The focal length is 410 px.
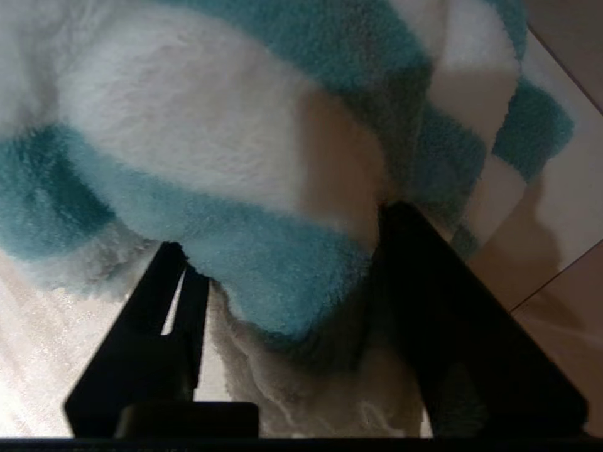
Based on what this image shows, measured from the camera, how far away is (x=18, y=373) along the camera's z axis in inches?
6.99

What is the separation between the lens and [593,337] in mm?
183

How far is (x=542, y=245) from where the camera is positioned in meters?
0.185

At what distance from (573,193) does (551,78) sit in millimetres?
50

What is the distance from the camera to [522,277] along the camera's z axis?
0.184 metres

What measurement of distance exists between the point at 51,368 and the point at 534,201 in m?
0.232

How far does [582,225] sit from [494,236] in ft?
0.123

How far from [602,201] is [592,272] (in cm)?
3.1

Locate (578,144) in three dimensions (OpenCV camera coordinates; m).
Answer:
(0.120, -0.036, 0.185)

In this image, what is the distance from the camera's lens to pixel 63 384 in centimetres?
17.8

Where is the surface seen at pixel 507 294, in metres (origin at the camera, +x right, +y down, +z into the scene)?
(0.089, 0.030, 0.183)

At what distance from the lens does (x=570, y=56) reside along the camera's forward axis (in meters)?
0.173

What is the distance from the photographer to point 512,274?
0.184 metres

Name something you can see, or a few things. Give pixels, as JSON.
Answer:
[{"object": "cloth", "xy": [217, 138]}]

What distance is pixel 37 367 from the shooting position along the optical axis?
17.8cm
